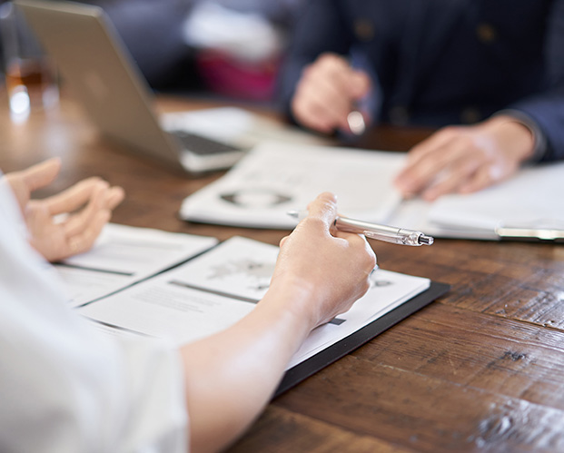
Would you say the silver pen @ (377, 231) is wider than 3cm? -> no
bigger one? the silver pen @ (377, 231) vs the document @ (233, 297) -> the document
